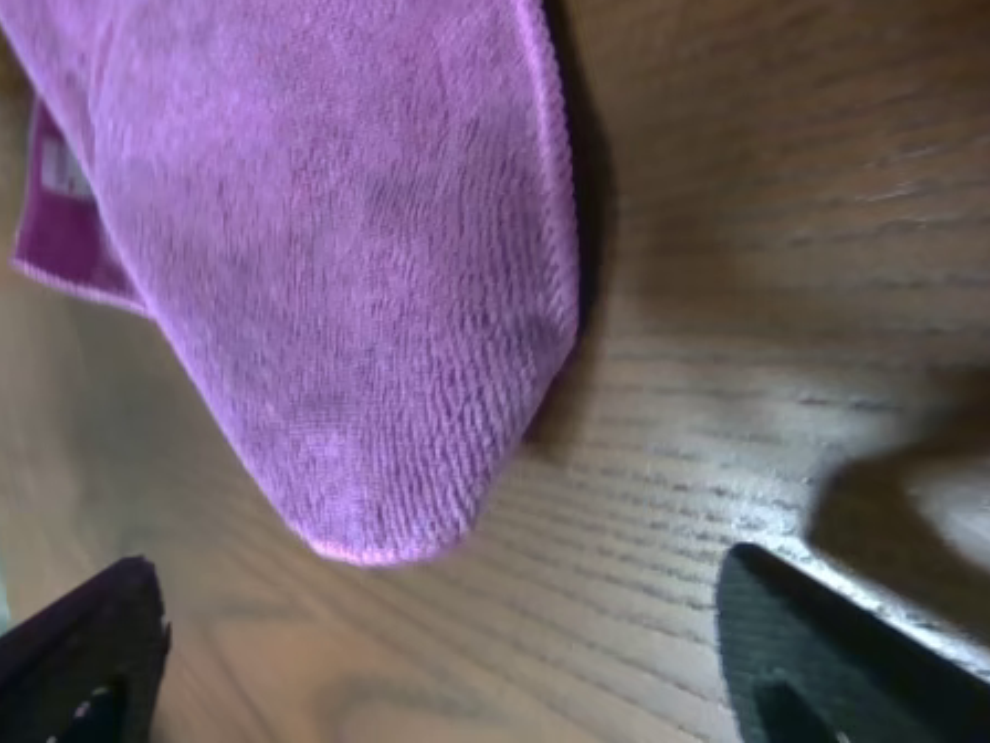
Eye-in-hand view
wrist image vertical delta from the tool axis to the cloth @ column 306, row 100:
up 5.5 cm
the cloth @ column 306, row 100 lateral side relative to the gripper:
left
fingers to the cloth @ column 306, row 100 forward along the approach axis:
8.3 cm
